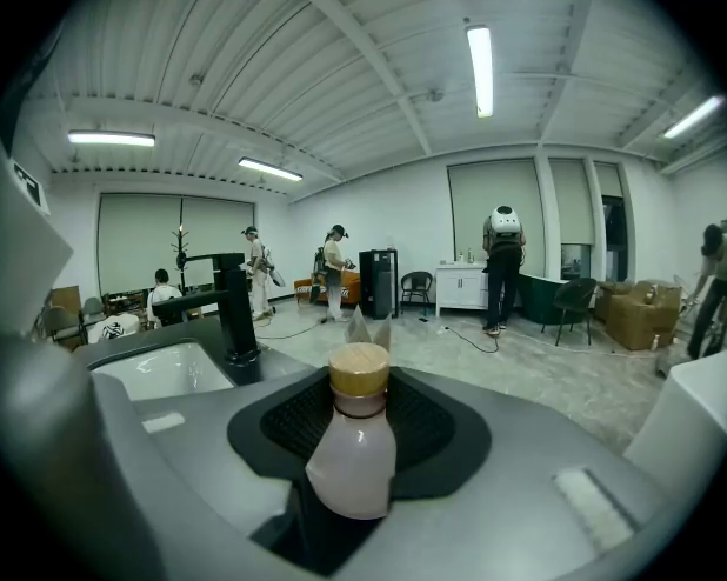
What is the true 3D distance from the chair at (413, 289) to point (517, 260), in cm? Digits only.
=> 160
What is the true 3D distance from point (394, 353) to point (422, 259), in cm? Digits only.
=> 195
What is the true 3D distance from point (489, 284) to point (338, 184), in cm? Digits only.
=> 359
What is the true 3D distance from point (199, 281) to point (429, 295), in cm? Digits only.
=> 465
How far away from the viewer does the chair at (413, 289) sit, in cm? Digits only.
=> 291
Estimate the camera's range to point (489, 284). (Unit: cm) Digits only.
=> 178
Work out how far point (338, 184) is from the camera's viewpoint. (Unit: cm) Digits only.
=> 361
